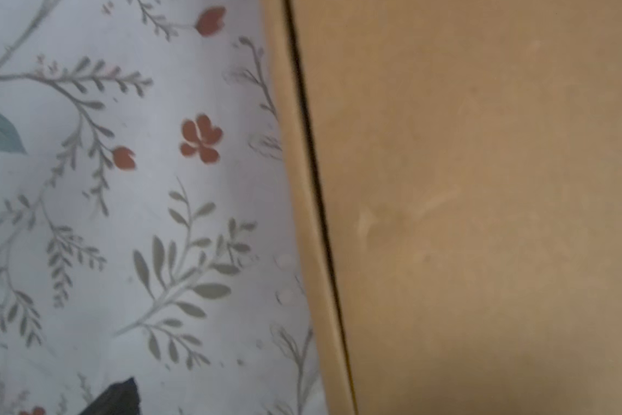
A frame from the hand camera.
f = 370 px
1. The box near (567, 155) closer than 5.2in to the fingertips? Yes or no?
yes
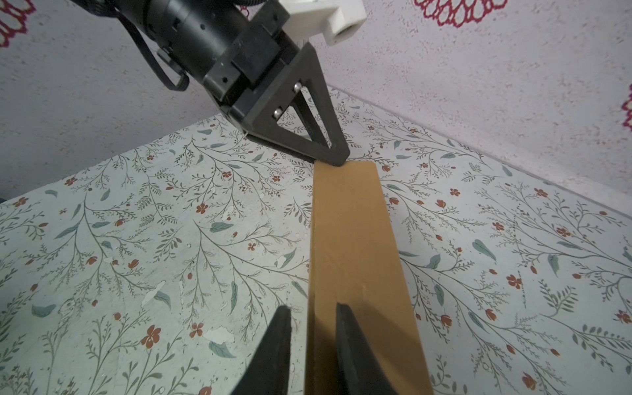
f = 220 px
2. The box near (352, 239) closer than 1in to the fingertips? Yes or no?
no
